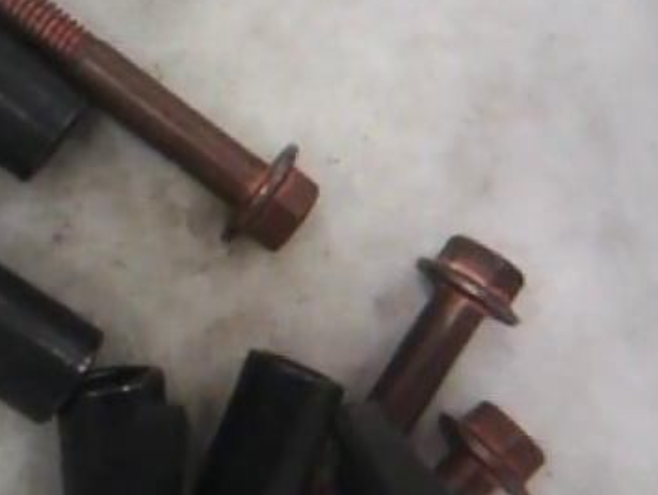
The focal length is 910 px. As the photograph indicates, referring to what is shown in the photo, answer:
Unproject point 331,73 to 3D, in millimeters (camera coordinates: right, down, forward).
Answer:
(0, -32, 165)

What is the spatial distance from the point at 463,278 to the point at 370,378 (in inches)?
1.06

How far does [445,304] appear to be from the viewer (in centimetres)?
15.9

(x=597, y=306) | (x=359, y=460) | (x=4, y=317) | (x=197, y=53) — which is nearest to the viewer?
(x=359, y=460)

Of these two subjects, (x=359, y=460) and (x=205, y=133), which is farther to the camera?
(x=205, y=133)

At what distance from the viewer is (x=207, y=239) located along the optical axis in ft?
0.521

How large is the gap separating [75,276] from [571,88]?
0.328 ft

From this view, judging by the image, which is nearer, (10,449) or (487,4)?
(10,449)

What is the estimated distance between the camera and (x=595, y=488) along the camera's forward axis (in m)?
0.183

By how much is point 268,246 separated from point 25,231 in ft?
0.134

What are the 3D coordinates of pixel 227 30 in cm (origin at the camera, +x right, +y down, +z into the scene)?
(-1.8, -3.8, 15.9)

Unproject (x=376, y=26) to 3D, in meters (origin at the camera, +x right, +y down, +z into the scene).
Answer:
(0.009, -0.040, 0.167)

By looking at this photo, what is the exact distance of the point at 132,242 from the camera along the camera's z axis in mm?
155

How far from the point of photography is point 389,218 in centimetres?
16.9

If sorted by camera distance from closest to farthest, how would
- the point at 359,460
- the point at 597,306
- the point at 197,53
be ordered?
the point at 359,460 → the point at 197,53 → the point at 597,306

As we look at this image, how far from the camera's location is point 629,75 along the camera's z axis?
18.3 cm

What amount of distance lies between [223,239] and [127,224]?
1.7 centimetres

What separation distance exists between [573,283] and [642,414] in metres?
0.030

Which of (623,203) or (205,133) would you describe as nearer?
(205,133)

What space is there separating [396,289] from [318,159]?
0.028m

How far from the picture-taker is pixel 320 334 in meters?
0.165

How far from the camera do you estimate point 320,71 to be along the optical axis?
16.4cm

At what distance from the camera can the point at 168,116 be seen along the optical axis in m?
0.146
